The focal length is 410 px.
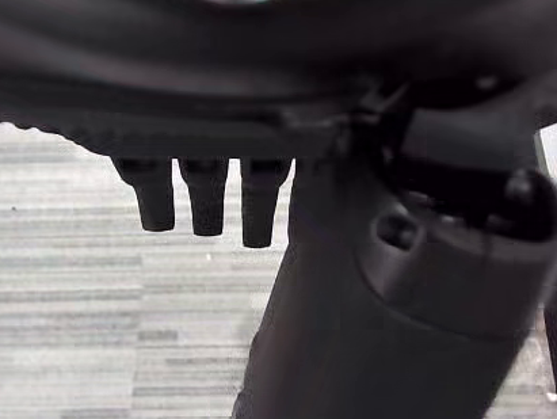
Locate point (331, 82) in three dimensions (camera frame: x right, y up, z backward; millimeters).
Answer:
(6, 15, -48)

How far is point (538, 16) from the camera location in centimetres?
4.3

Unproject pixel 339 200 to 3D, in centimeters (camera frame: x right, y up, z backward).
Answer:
(0.9, 0.1, -5.9)

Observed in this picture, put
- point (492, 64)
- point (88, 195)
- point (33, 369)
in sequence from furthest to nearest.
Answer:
point (88, 195) > point (33, 369) > point (492, 64)

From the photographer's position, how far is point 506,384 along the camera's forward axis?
56.7 cm

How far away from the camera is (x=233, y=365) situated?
55.9 centimetres

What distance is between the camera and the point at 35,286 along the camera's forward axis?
1.928 ft

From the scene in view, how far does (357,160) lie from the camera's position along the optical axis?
56 mm

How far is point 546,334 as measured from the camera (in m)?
0.587

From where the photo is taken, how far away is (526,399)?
559 millimetres

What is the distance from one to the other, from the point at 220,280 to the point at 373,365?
1.819ft

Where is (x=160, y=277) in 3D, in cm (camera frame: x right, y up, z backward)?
(-17.8, -10.2, -60.1)

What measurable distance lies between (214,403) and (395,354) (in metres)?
0.547

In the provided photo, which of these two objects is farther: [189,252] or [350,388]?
[189,252]

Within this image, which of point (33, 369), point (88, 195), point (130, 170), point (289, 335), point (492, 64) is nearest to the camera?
point (492, 64)

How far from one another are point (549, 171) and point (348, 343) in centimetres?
66.3

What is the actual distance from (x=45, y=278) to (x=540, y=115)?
673 millimetres

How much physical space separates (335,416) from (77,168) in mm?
687

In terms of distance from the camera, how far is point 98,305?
1.908 feet

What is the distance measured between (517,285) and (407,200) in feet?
0.056

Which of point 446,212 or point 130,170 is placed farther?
point 130,170

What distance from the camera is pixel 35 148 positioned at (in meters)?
0.669

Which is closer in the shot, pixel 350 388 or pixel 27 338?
pixel 350 388
